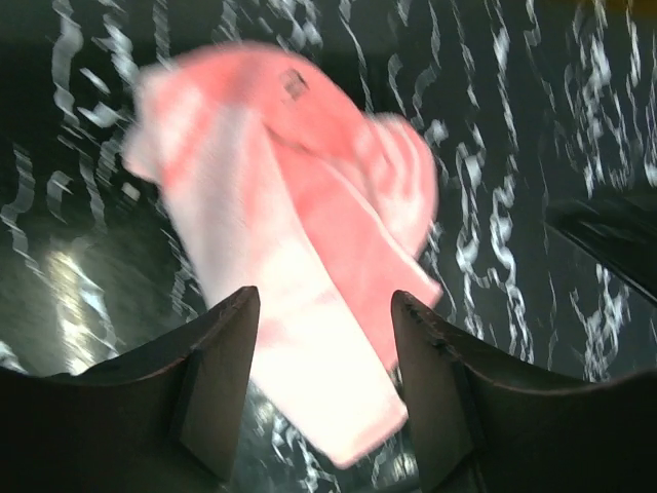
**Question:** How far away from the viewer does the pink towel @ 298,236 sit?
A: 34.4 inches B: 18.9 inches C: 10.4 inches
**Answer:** C

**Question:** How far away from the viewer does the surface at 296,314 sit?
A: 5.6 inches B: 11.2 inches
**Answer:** B

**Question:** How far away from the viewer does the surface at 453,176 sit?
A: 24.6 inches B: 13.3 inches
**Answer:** B

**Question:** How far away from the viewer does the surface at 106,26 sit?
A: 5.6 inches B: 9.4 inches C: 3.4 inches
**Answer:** B

